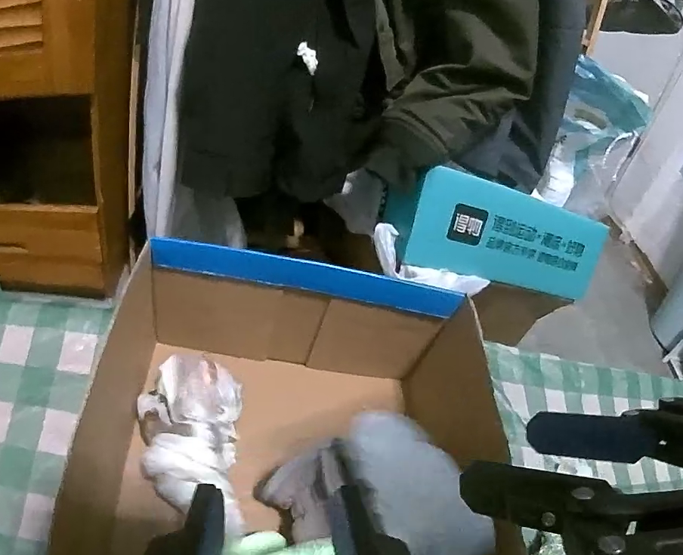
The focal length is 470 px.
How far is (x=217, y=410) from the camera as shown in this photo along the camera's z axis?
292mm

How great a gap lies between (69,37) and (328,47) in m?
0.34

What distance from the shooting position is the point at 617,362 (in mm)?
1158

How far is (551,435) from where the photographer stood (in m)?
0.17

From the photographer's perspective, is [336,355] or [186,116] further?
[186,116]

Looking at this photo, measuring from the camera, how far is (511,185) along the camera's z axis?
62.8cm

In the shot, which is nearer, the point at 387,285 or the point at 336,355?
the point at 387,285

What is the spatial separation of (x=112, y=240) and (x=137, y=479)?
594mm

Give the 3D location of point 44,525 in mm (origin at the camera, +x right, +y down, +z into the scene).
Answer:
(-198, 159, 229)

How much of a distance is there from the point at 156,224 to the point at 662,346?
5.065ft

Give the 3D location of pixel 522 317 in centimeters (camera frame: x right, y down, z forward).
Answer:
(30.8, 5.6, 74.5)

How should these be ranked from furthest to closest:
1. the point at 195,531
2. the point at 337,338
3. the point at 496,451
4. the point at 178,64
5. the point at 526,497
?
the point at 178,64 > the point at 337,338 > the point at 496,451 > the point at 526,497 > the point at 195,531

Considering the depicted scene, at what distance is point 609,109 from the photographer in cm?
58.2

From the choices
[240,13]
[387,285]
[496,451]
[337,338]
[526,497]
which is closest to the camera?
[526,497]

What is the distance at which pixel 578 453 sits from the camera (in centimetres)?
16.5

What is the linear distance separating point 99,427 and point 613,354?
133.8 centimetres

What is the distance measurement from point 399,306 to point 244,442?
0.15 meters

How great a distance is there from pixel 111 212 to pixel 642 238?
6.363 ft

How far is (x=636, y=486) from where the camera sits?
15.67 inches

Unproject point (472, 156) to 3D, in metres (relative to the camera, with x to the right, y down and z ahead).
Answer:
(0.183, -0.172, 0.614)

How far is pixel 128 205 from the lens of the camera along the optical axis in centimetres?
76.7

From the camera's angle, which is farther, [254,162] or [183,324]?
[254,162]

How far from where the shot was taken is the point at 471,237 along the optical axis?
60.0cm
